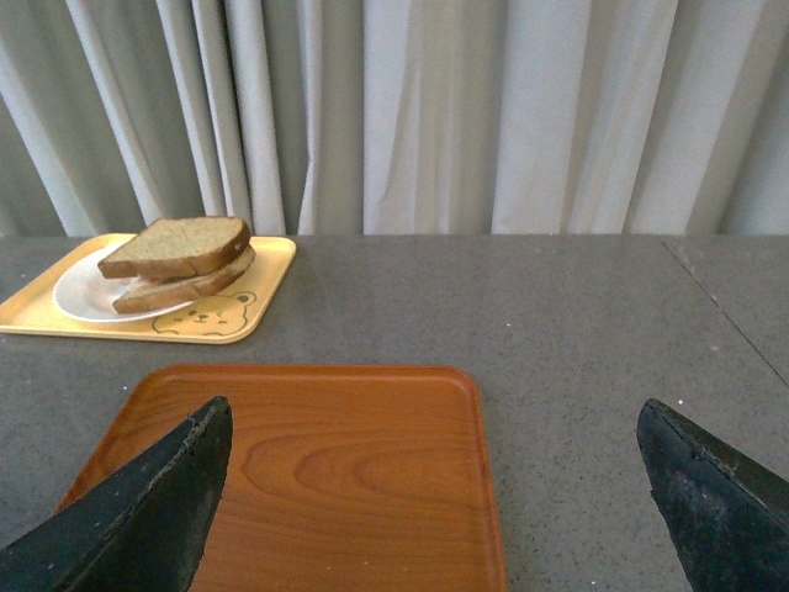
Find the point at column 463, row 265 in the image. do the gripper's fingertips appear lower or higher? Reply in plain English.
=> In the image, the gripper's fingertips appear lower than the point at column 463, row 265.
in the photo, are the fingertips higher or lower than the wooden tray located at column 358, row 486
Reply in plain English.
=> The fingertips are higher in the photo.
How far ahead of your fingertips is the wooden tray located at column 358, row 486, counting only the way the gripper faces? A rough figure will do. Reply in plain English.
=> Ignoring sideways offset, the wooden tray located at column 358, row 486 is ahead of the fingertips along the gripper's axis by 0.17 meters.
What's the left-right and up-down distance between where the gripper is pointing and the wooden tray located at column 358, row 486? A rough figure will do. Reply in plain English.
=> The sideways and vertical offset from the gripper's axis to the wooden tray located at column 358, row 486 is 0.04 meters to the left and 0.23 meters down.
